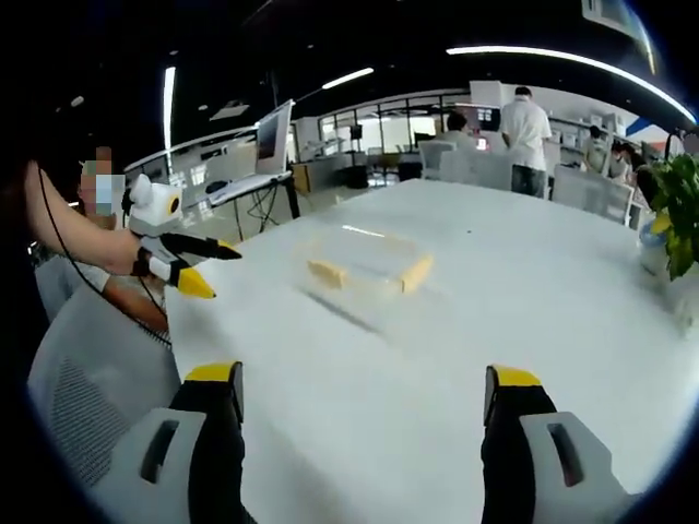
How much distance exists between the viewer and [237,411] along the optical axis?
0.232ft

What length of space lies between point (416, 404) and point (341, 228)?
0.475m

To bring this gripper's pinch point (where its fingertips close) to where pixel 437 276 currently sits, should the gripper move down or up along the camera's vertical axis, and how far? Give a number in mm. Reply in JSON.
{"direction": "up", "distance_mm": 37}

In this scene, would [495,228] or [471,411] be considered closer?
[471,411]

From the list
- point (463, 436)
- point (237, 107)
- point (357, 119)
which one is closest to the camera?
point (463, 436)

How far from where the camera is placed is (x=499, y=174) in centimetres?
112.5

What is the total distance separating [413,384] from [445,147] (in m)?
2.265

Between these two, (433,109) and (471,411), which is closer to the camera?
(471,411)

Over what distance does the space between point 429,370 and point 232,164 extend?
517.0 centimetres

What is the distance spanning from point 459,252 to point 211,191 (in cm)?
87.2

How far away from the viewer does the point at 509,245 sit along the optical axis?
41.7 centimetres

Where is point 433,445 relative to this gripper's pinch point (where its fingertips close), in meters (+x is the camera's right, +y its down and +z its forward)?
(0.050, 0.092, 0.011)

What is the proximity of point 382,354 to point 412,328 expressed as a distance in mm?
52

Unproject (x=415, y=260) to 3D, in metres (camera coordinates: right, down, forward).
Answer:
(0.103, -0.009, 0.405)

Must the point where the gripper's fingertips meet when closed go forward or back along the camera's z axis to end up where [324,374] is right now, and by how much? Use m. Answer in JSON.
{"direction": "forward", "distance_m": 0.092}

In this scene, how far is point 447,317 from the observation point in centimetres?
27.1

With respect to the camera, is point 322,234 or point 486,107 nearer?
point 322,234

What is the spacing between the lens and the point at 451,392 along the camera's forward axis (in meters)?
0.182

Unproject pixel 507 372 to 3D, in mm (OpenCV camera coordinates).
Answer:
(69, 50, 82)

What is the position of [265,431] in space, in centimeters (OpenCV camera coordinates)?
(-8.5, 15.4, 16.1)

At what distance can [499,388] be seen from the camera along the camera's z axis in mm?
74

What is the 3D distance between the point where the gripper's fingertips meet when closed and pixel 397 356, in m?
0.116

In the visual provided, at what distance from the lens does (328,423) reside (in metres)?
0.171

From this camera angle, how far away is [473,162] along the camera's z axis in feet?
3.990

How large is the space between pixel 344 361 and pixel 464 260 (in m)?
0.279

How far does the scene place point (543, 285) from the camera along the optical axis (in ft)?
0.944

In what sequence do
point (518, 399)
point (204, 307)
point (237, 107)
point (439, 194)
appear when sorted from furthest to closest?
point (237, 107), point (439, 194), point (204, 307), point (518, 399)
